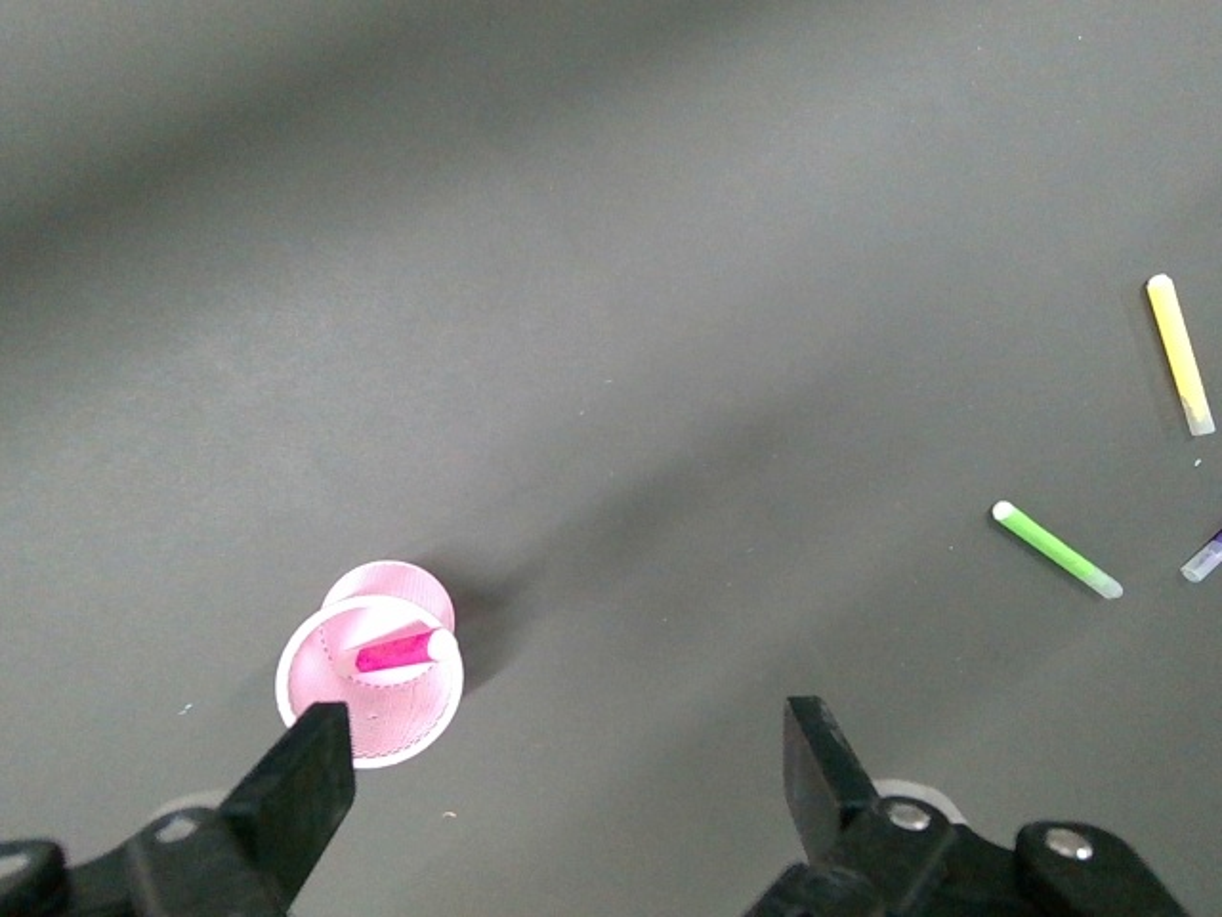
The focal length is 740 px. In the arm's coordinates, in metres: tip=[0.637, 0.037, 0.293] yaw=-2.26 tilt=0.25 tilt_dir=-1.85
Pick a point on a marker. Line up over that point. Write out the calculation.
Marker: at (1007, 514)
Spot straight below the gripper: (491, 578)
Error right in the image ≈ 0.345 m
Error up in the image ≈ 0.026 m
Image right, in the arm's axes = (cos(yaw), sin(yaw)) = (cos(-2.26), sin(-2.26)) = (-0.636, -0.772)
Image up, in the arm's axes = (-sin(yaw), cos(yaw)) = (0.772, -0.636)
Move = error right × image right + error up × image up = 0.345 × (-0.636, -0.772) + 0.026 × (0.772, -0.636) = (-0.199, -0.283) m
Target = tip + move = (0.637, 0.037) + (-0.199, -0.283) = (0.438, -0.246) m
Distance to move = √((-0.199)² + (-0.283)²) = 0.346 m
Lined up already (within 0.02 m)? 0.346 ≥ 0.02, so no
